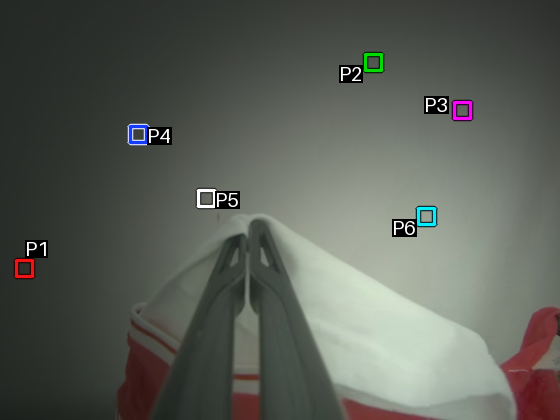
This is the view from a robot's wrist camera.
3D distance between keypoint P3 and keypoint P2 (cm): 18.5
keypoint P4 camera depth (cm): 30.1
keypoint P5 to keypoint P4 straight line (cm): 10.9
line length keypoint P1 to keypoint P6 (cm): 58.0
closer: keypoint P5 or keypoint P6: keypoint P5
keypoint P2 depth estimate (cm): 39.6
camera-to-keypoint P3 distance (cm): 47.7
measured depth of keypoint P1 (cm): 28.7
